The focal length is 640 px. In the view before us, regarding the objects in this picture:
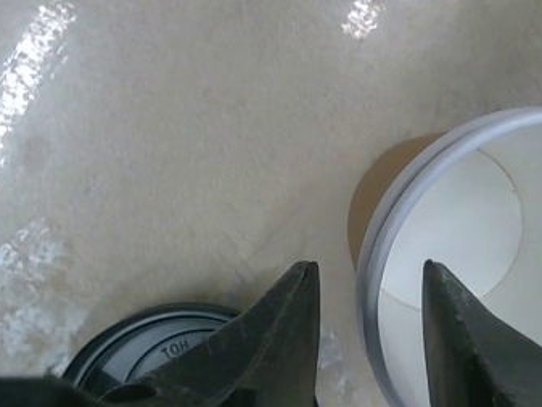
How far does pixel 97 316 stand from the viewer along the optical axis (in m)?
0.242

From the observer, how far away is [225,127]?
0.764ft

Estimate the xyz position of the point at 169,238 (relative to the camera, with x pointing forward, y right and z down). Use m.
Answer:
(0.238, -0.036, 0.013)

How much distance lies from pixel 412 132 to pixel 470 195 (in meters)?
0.034

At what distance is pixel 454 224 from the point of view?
0.725 ft

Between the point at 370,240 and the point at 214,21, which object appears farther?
the point at 214,21

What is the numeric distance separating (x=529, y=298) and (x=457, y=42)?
99mm

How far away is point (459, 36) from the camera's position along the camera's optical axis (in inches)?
9.08

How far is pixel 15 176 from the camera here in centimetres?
23.3

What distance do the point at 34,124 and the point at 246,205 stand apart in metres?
0.077

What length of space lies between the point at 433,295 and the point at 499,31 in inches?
5.98

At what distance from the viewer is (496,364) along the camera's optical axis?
0.268 feet

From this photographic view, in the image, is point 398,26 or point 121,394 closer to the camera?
point 121,394

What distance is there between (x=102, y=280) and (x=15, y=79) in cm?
7.5

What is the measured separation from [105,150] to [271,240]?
0.217 feet

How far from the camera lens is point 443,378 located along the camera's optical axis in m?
0.101

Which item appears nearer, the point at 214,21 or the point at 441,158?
the point at 441,158

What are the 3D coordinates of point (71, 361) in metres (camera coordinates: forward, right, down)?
(0.224, -0.065, 0.053)

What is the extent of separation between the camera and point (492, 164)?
0.213 m

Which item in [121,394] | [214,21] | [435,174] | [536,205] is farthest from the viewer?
[214,21]

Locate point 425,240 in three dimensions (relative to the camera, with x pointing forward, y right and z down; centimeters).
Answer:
(22.4, 5.6, 1.3)

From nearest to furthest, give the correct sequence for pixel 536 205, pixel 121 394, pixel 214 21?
pixel 121 394, pixel 536 205, pixel 214 21

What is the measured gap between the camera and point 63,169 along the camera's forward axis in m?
0.233
